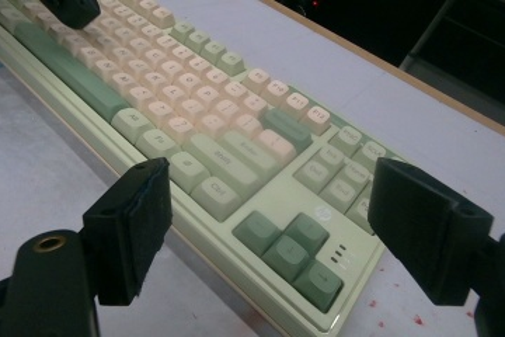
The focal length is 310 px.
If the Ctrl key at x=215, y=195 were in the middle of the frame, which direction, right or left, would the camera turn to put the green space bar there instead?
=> left
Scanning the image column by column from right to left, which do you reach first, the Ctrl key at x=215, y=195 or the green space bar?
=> the Ctrl key
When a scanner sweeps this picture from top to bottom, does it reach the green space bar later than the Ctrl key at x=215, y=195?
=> no
